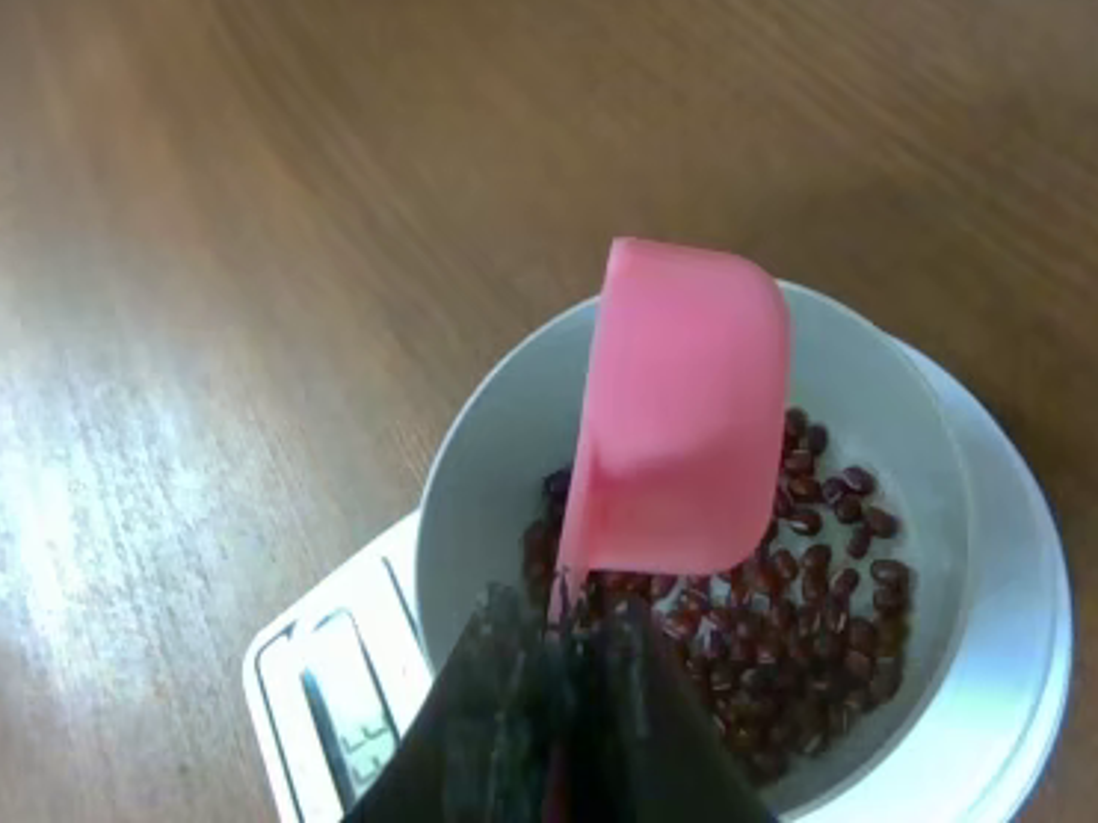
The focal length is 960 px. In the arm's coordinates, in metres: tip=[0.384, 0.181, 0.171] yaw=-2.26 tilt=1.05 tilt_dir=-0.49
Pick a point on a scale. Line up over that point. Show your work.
Scale: pixel (335, 673)
Going straight down, the gripper lands at: (819, 813)
Gap right in the picture ≈ -0.134 m
Gap up in the picture ≈ 0.039 m
Picture right, in the arm's axes = (cos(yaw), sin(yaw)) = (cos(-2.26), sin(-2.26)) = (-0.636, -0.772)
Picture up, in the arm's axes = (-sin(yaw), cos(yaw)) = (0.772, -0.636)
Move = gap right × picture right + gap up × picture up = -0.134 × (-0.636, -0.772) + 0.039 × (0.772, -0.636) = (0.115, 0.079) m
Goal = tip + move = (0.384, 0.181) + (0.115, 0.079) = (0.499, 0.260) m
Length of the move = √(0.115² + 0.079²) = 0.140 m
Lined up before the move (within 0.02 m)? 0.140 ≥ 0.02, so no
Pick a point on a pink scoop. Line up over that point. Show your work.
Pink scoop: pixel (685, 398)
Going straight down, the gripper lands at: (819, 813)
Gap right in the picture ≈ 0.012 m (measured in the arm's xy plane; from this camera angle, the point appears left of the landing spot)
Gap up in the picture ≈ 0.025 m
Picture right, in the arm's axes = (cos(yaw), sin(yaw)) = (cos(-2.26), sin(-2.26)) = (-0.636, -0.772)
Picture up, in the arm's axes = (-sin(yaw), cos(yaw)) = (0.772, -0.636)
Move = gap right × picture right + gap up × picture up = 0.012 × (-0.636, -0.772) + 0.025 × (0.772, -0.636) = (0.012, -0.025) m
Goal = tip + move = (0.384, 0.181) + (0.012, -0.025) = (0.396, 0.156) m
Length of the move = √(0.012² + (-0.025)²) = 0.028 m
Lined up before the move (within 0.02 m)? 0.028 ≥ 0.02, so no
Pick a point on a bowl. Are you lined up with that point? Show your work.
Bowl: pixel (856, 383)
Going straight down, the gripper lands at: (819, 813)
Gap right in the picture ≈ 0.027 m
Gap up in the picture ≈ 0.082 m
Picture right, in the arm's axes = (cos(yaw), sin(yaw)) = (cos(-2.26), sin(-2.26)) = (-0.636, -0.772)
Picture up, in the arm's axes = (-sin(yaw), cos(yaw)) = (0.772, -0.636)
Move = gap right × picture right + gap up × picture up = 0.027 × (-0.636, -0.772) + 0.082 × (0.772, -0.636) = (0.046, -0.073) m
Goal = tip + move = (0.384, 0.181) + (0.046, -0.073) = (0.430, 0.108) m
Length of the move = √(0.046² + (-0.073)²) = 0.086 m
Lined up (within 0.02 m)? 0.086 ≥ 0.02, so no
